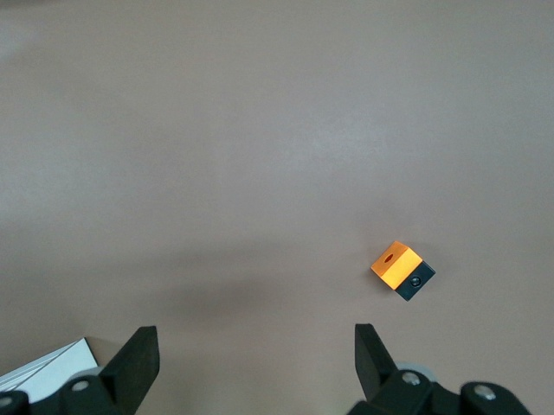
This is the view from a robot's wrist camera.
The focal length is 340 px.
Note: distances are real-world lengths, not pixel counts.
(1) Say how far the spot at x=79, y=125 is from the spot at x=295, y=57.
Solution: Roughly 0.433 meters.
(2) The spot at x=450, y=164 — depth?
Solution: Estimated at 0.627 meters.
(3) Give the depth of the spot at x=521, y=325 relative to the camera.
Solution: That's 0.646 meters.
